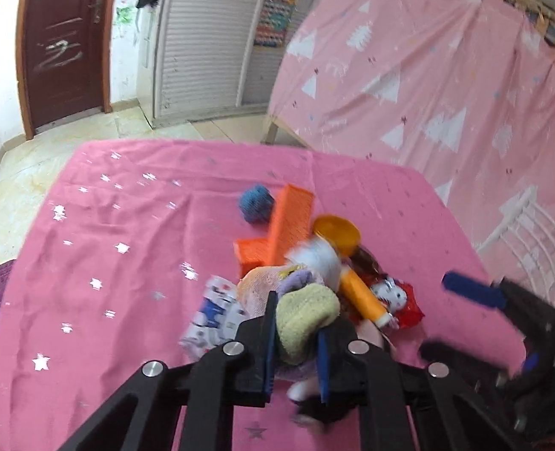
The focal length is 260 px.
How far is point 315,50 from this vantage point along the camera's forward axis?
50.58 inches

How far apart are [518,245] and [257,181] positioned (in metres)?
0.718

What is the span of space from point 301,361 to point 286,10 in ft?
7.960

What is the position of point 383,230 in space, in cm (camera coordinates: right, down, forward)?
(12.7, 0.5, 29.5)

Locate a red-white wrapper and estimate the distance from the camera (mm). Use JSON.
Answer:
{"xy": [401, 302], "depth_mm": 187}

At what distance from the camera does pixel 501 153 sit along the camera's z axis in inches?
32.28

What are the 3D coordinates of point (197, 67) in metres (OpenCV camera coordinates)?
(-0.612, -1.181, 1.633)

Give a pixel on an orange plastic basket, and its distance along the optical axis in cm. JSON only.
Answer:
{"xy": [281, 229], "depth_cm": 18.4}

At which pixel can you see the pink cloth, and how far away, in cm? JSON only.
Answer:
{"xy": [94, 251], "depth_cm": 19.0}

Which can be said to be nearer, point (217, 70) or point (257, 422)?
point (257, 422)

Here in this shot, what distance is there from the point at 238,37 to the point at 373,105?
1.240 meters

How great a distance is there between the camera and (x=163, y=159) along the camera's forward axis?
11.74 inches

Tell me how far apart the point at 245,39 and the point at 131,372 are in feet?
7.173

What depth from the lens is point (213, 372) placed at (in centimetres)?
6.6

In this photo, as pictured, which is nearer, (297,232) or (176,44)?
(297,232)

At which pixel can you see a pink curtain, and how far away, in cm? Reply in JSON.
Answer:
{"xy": [443, 72], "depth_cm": 87.1}

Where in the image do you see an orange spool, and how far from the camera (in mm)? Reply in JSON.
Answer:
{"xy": [364, 295], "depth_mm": 185}

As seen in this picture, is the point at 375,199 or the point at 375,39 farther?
the point at 375,39

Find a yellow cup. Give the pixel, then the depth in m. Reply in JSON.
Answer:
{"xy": [337, 234], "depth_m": 0.213}

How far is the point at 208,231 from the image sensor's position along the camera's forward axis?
0.237 metres

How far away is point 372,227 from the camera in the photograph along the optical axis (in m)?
0.293

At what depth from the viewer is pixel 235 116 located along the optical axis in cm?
214.7

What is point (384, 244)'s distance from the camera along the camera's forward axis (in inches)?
10.93
